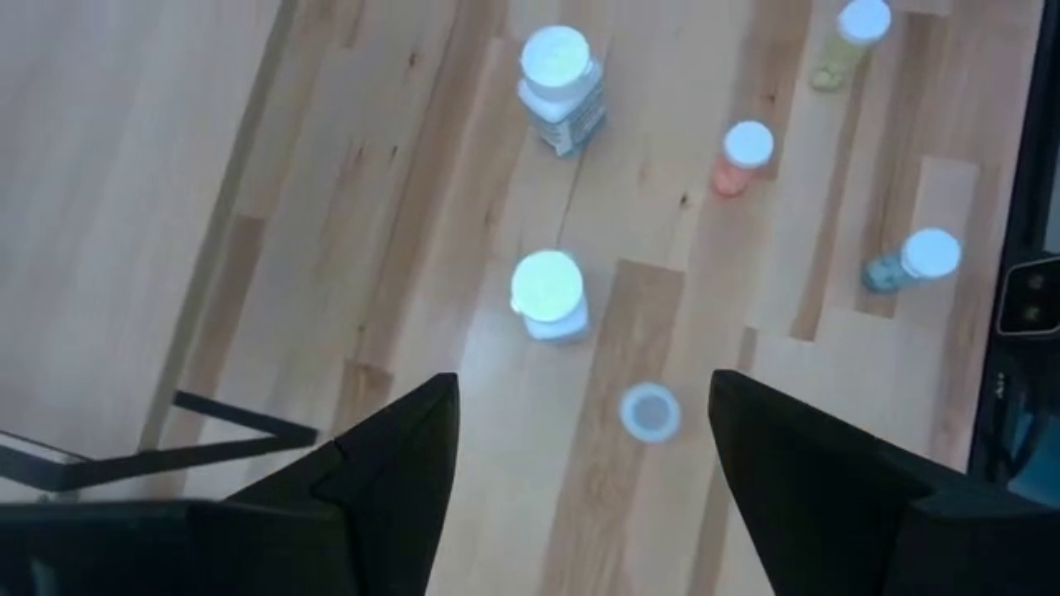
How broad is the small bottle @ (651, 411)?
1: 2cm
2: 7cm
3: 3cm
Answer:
3: 3cm
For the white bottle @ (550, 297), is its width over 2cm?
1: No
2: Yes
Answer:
2: Yes
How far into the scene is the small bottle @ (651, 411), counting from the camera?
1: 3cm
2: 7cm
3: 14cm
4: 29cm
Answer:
4: 29cm
